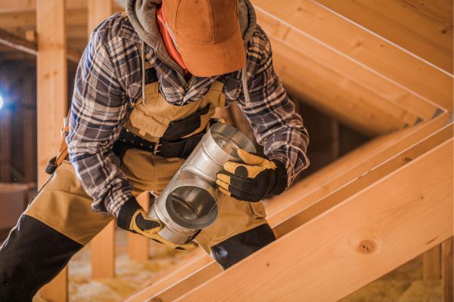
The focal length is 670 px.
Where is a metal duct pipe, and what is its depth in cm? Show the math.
Location: (198, 185)
Endpoints: (166, 239), (233, 127)
Apparent span = √((233 − 166)² + (239 − 127)²) = 131 px
Physical span ≈ 32.9 cm
Depth = focal length × physical span ÷ apparent span = 670 × 32.9 ÷ 131 = 168.3 cm
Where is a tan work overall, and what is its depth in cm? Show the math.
Location: (143, 176)
Endpoints: (25, 212), (261, 203)
Apparent span = √((261 − 25)² + (212 − 203)²) = 236 px
Physical span ≈ 66.4 cm
Depth = focal length × physical span ÷ apparent span = 670 × 66.4 ÷ 236 = 188.5 cm
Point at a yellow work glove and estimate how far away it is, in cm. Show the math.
Location: (144, 224)
Endpoints: (119, 210), (189, 249)
Apparent span = √((189 − 119)² + (249 − 210)²) = 80 px
Physical span ≈ 20.8 cm
Depth = focal length × physical span ÷ apparent span = 670 × 20.8 ÷ 80 = 174.2 cm
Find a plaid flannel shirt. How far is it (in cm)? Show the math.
Location: (123, 88)
Endpoints: (71, 113), (291, 104)
Apparent span = √((291 − 71)² + (113 − 104)²) = 220 px
Physical span ≈ 58.3 cm
Depth = focal length × physical span ÷ apparent span = 670 × 58.3 ÷ 220 = 177.6 cm
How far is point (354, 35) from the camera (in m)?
2.320
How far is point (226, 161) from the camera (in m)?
1.635
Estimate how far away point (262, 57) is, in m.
1.858
